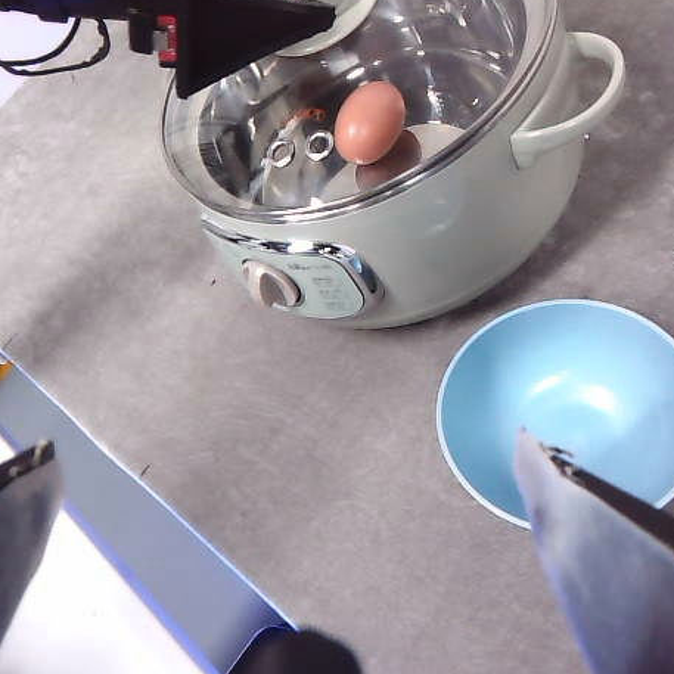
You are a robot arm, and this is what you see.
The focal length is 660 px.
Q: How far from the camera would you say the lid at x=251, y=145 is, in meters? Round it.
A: 0.47 meters.
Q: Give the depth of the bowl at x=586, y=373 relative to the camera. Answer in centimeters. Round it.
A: Around 36 centimeters.
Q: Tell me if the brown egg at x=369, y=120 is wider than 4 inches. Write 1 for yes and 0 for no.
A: 0
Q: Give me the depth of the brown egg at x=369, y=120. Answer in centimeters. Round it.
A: Close to 42 centimeters.
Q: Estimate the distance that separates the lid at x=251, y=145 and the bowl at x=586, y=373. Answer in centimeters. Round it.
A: Around 27 centimeters.
